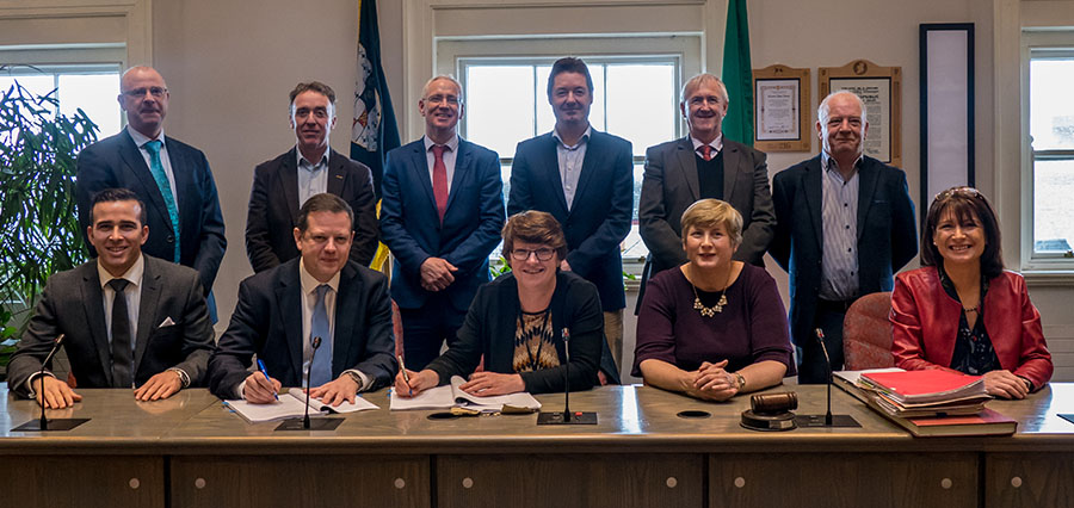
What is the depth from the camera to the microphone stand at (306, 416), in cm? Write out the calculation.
Edge pixels: (317, 336), (278, 430)
True size parallel to the image plane ≈ 23.7 cm
Size in the image = √((317 − 278)² + (430 − 336)²) = 102 px
Focal length ≈ 880 px
Distance = focal length × true size / size in the image = 880 × 23.7 / 102 = 204.5 cm
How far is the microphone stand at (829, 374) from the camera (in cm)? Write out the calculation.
Edge pixels: (816, 328), (856, 427)
True size parallel to the image plane ≈ 24.6 cm
Size in the image = √((856 − 816)² + (427 − 328)²) = 107 px
Distance = focal length × true size / size in the image = 880 × 24.6 / 107 = 202.3 cm
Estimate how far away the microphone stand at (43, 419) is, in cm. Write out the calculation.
Edge pixels: (61, 335), (18, 431)
True size parallel to the image plane ≈ 24.6 cm
Size in the image = √((61 − 18)² + (431 − 335)²) = 105 px
Distance = focal length × true size / size in the image = 880 × 24.6 / 105 = 206.2 cm
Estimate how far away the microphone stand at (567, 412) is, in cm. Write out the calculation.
Edge pixels: (566, 329), (566, 425)
True size parallel to the image plane ≈ 22.6 cm
Size in the image = 425 − 329 = 96 px
Distance = focal length × true size / size in the image = 880 × 22.6 / 96 = 207.2 cm
